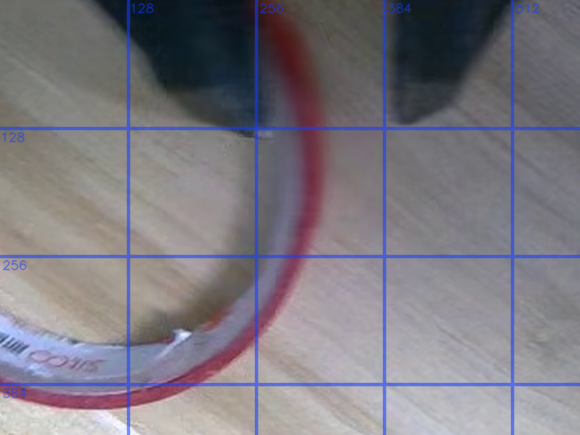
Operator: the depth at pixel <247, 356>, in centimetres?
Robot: About 13.7 cm from the camera.
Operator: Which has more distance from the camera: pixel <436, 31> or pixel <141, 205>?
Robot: Pixel <141, 205> is deeper.
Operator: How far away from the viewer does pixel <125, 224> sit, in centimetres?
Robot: Roughly 13.3 cm from the viewpoint.
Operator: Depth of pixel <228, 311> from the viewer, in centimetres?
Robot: Around 12.8 cm.
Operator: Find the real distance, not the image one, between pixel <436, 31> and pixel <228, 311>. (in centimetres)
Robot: About 7.2 cm apart.
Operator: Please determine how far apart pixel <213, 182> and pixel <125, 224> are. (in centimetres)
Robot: About 2.0 cm, straight-line.
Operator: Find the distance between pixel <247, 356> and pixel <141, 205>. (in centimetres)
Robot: It's about 3.6 cm.
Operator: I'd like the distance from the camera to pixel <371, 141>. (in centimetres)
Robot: About 11.7 cm.
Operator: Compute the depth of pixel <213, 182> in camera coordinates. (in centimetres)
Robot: I'd say 12.7 cm.
